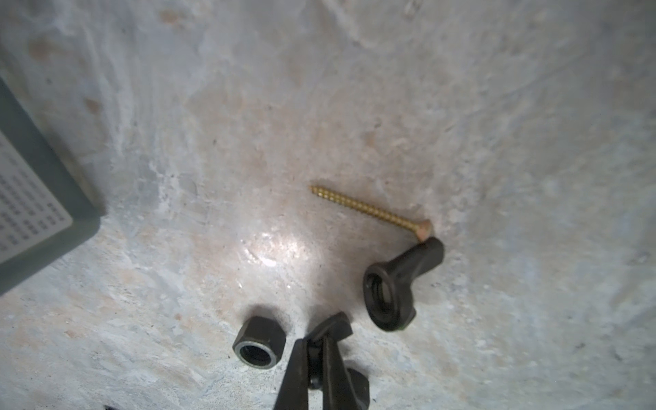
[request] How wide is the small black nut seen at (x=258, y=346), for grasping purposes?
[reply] ~21 millimetres
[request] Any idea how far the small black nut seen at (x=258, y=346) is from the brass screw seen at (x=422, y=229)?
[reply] ~81 millimetres
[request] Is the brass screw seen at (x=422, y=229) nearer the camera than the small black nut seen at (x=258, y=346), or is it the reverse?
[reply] the brass screw
